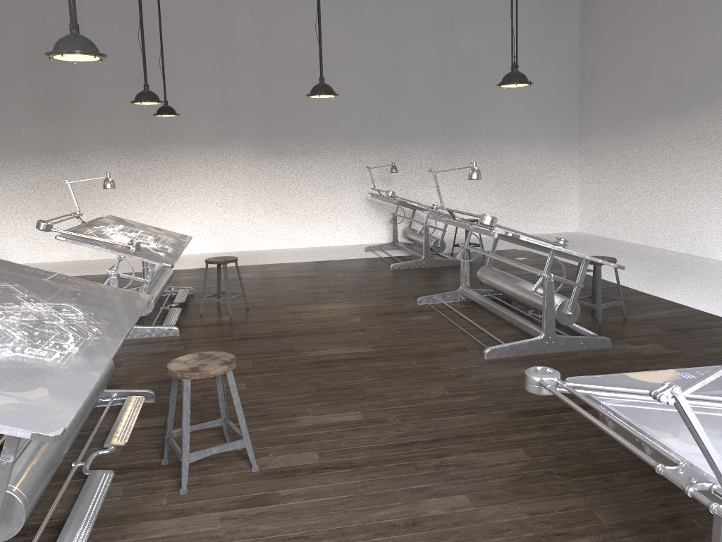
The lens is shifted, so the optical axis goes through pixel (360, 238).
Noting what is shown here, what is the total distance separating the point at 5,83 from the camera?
368 inches

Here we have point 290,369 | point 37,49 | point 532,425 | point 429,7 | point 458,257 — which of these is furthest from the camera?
point 429,7

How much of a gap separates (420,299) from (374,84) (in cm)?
533

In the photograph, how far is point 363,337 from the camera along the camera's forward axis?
505 cm

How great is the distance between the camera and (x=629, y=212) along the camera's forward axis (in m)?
9.82

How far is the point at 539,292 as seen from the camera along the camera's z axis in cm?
491

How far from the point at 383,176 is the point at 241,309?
16.5 ft

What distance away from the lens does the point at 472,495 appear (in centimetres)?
265

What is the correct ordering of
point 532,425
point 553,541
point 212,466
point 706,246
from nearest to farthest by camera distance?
point 553,541
point 212,466
point 532,425
point 706,246

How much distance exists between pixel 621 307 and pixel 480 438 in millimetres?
3170

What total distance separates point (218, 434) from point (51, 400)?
1.34 metres

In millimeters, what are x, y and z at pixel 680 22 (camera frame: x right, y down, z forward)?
(4340, -2927, 8493)

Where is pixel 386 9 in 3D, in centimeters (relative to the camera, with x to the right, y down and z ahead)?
(42, -377, 1029)

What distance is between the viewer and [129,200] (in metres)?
9.88

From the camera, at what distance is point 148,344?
16.5 feet

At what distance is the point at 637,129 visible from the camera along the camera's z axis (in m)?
9.52

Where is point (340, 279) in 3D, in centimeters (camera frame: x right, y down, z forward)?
(-24, 50, 752)

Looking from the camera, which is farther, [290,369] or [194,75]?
[194,75]

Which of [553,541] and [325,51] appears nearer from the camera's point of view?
[553,541]

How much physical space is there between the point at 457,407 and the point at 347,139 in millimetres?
7366

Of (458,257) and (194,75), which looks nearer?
(458,257)

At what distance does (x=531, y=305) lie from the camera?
4963 millimetres

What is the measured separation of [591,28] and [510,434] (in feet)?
30.3
